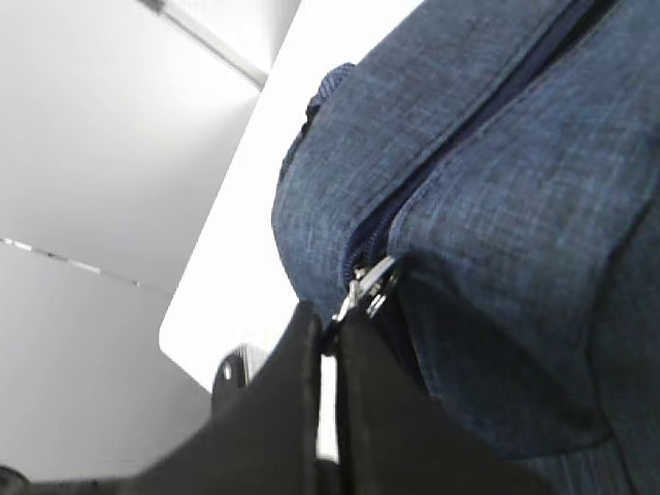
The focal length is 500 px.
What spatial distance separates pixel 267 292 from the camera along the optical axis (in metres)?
0.556

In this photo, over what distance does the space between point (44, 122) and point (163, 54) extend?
0.168 m

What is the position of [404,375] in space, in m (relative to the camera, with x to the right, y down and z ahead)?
(0.012, 0.025, 0.085)

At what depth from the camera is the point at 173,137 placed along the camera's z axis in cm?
72.2

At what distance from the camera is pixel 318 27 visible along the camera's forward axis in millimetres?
686

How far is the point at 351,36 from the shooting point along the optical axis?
0.617m

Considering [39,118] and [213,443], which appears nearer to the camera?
[213,443]

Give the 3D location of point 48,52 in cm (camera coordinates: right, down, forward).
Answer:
(-32.9, -20.5, 59.2)

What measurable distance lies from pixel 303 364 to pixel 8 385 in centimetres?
77.2

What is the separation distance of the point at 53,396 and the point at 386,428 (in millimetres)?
811

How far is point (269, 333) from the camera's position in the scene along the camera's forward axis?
0.529m

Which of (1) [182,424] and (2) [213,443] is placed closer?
(2) [213,443]

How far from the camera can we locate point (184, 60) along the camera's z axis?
0.682m

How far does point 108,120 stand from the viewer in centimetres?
66.5

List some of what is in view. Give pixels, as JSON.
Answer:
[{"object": "lunch bag", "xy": [495, 197]}]

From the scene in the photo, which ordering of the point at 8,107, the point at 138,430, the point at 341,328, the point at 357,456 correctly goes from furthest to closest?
the point at 138,430 → the point at 8,107 → the point at 341,328 → the point at 357,456

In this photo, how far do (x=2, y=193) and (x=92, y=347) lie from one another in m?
0.265

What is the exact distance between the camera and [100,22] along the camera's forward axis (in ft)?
2.007
